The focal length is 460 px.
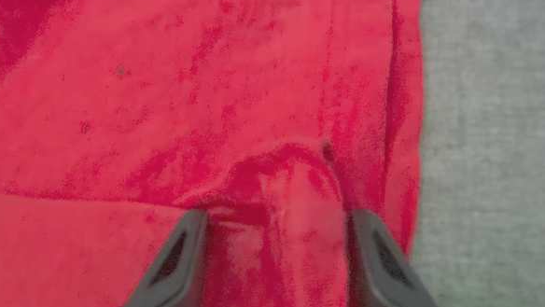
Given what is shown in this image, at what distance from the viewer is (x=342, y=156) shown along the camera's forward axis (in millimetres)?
107

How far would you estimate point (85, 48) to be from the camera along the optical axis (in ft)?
0.464

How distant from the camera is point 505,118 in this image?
0.360ft

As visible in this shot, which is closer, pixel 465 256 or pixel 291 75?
pixel 465 256

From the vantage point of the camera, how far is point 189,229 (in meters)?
0.097

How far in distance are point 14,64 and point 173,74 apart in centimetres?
5.8

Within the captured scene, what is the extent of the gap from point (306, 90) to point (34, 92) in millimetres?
84

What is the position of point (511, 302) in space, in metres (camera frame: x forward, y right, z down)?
(0.090, 0.049, 0.030)

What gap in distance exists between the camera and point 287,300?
9.4cm

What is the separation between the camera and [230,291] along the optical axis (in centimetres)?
10.1

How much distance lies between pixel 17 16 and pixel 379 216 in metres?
0.131

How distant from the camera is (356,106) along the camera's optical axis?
11.3 cm

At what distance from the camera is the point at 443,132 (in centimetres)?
11.1

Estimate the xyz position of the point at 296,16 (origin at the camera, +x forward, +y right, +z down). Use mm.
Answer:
(132, 7, -39)

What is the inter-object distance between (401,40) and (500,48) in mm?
25

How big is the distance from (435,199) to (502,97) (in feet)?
0.106

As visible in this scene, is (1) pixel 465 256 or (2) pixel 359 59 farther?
(2) pixel 359 59

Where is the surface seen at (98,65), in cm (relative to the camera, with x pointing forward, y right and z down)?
(13.7, -5.2, -2.6)

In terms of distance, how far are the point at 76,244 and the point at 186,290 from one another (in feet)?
0.146

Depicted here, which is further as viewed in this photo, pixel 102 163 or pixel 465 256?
pixel 102 163

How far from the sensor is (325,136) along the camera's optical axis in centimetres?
10.9
